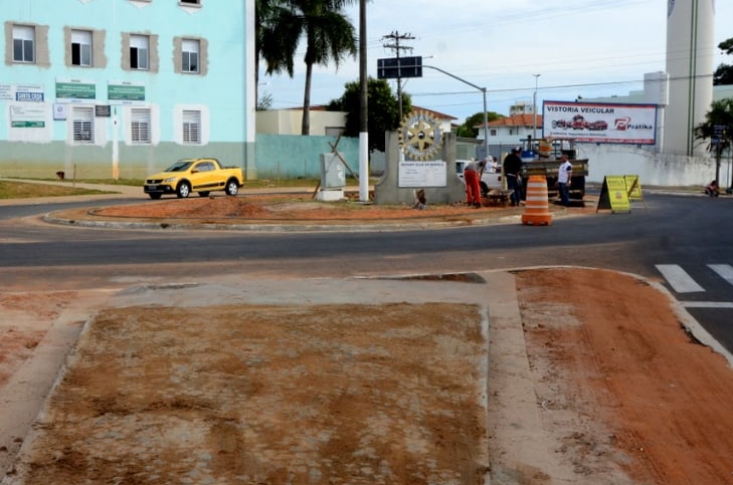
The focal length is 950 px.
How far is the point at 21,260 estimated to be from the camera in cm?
1552

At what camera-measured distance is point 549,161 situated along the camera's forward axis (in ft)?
117

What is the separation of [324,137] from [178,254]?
41.9 m

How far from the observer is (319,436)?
5.89m

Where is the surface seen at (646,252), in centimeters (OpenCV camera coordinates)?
(532, 19, 1809)

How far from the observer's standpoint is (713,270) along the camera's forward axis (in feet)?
50.9

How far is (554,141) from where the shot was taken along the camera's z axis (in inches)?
1794

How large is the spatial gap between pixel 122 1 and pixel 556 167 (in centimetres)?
2442

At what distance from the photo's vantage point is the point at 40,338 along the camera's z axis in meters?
8.71

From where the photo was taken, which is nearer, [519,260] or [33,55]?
[519,260]

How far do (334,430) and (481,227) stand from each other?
17.8 metres

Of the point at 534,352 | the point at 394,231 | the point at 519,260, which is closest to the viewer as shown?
the point at 534,352

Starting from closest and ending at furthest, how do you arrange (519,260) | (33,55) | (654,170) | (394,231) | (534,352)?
(534,352) < (519,260) < (394,231) < (33,55) < (654,170)

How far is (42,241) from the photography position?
18851 millimetres

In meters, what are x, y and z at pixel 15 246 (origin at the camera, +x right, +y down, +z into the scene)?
(-6.64, 0.08, 17.83)

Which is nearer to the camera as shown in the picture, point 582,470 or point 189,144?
point 582,470

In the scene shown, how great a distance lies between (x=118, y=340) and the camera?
8.06 metres

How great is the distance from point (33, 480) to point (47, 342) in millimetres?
3566

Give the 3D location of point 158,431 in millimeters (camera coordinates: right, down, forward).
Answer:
(-1302, 1183, 5895)

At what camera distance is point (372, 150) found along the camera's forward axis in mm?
72785

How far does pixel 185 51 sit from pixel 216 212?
1021 inches

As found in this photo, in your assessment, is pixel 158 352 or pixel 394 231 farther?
pixel 394 231

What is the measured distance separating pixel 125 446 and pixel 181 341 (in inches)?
95.4
